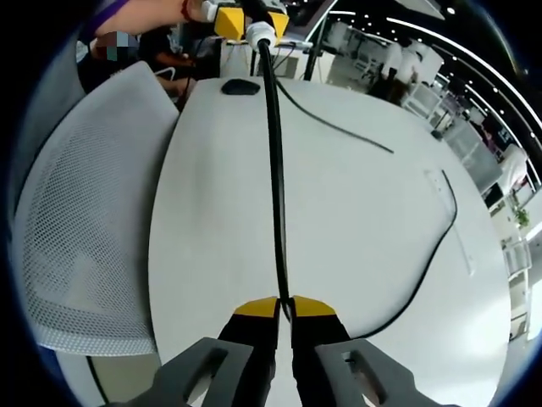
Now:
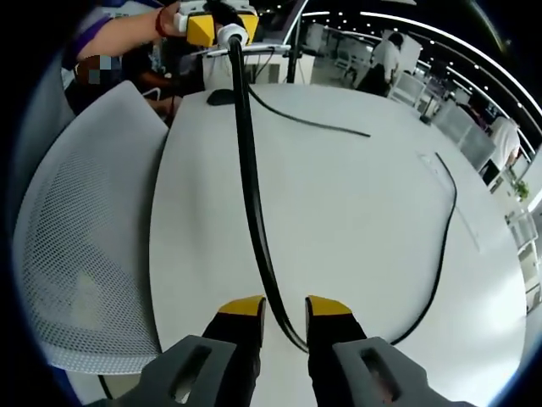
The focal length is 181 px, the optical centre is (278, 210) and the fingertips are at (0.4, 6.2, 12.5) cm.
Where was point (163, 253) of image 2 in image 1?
[163, 240]
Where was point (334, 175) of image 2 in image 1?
[340, 181]
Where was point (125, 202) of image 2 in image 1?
[130, 185]
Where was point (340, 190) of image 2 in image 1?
[344, 197]
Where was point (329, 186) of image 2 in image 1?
[333, 192]
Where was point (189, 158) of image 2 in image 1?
[199, 145]
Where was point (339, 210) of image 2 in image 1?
[339, 217]
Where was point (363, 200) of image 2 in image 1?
[365, 210]
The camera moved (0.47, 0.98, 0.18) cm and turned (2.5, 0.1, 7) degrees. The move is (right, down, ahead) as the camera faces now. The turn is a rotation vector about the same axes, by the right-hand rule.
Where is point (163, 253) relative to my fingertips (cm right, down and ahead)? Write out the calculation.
Same point in image 1: (163, 240)
Lens distortion: too large to triangulate
Depth by eye ≈ 17.1 cm
Right of the camera ≈ -13.0 cm
Down from the camera ≈ 4.8 cm
From the fingertips = (right, down, depth) - fingertips = (-13.0, 4.8, 17.1) - (0.4, 6.2, 12.5) = (-13.4, -1.4, 4.6) cm
Would closing now pinch that exact spot? no
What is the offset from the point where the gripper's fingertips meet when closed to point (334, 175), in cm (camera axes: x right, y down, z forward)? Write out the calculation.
Same point in image 1: (340, 181)
Lens distortion: small
With the camera's turn undone = (340, 181) rotated by (-2.5, -0.1, -7) degrees = (336, 182)
Disparity in y = 182 - 175 = 7 px, too small to triangulate
Depth by eye ≈ 26.2 cm
Right of the camera ≈ 8.5 cm
Down from the camera ≈ -5.4 cm
From the fingertips = (right, down, depth) - fingertips = (8.5, -5.4, 26.2) - (0.4, 6.2, 12.5) = (8.1, -11.6, 13.7) cm
Would closing now pinch that exact spot? no
